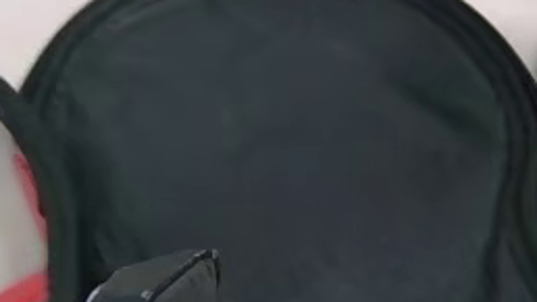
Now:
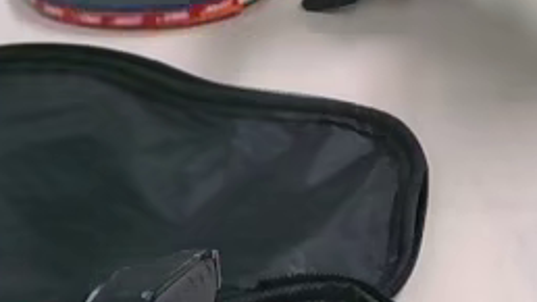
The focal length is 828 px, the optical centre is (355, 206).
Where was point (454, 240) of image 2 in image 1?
out of view
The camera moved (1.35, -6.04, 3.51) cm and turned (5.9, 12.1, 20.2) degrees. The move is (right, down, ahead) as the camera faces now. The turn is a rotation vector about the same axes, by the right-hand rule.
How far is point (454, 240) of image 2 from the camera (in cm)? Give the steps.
In image 1: out of view, so can't triangulate
Depth by eye ~ 31.5 cm
